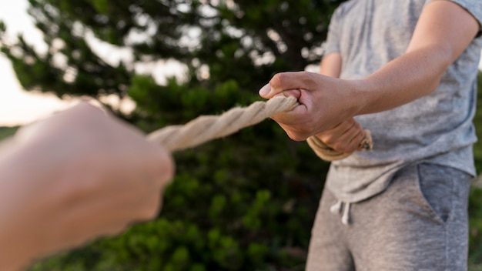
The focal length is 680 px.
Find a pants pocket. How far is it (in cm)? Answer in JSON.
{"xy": [437, 188], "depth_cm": 152.5}
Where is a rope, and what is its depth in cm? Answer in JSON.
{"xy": [230, 127], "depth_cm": 107.1}
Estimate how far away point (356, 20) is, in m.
1.72
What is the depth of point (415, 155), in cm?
153.3
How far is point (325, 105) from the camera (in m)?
1.19
